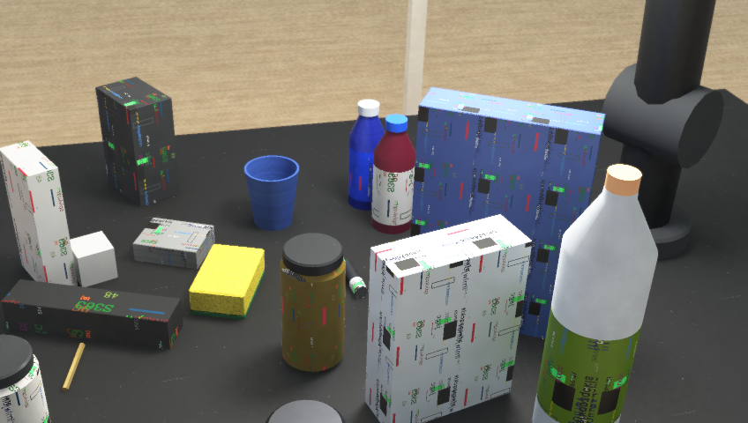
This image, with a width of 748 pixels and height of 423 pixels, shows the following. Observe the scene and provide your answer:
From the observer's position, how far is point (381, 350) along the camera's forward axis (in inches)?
35.94

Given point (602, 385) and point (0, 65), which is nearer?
point (602, 385)

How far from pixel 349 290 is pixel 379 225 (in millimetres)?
149

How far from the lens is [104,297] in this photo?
106.4cm

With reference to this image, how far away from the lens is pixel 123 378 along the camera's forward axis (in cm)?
100.6

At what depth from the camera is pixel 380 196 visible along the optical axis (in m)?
1.256

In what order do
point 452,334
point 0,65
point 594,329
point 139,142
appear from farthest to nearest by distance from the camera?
point 0,65
point 139,142
point 452,334
point 594,329

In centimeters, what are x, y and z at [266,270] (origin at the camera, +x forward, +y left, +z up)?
(119.4, 14.2, -7.9)

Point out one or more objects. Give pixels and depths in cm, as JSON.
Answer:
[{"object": "box", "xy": [445, 319], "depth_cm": 89.7}, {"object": "battery", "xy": [355, 280], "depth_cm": 115.1}]

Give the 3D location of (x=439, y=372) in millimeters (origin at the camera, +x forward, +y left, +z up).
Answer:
(933, -68, -167)

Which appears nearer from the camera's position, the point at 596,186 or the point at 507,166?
the point at 507,166

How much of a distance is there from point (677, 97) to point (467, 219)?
33.4 centimetres

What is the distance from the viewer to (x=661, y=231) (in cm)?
124.5

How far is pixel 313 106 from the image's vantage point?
10.663ft

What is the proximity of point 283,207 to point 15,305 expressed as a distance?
0.377 metres

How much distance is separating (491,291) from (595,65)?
9.702 feet

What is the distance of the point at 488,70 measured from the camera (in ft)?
11.811

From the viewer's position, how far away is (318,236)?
99.4cm
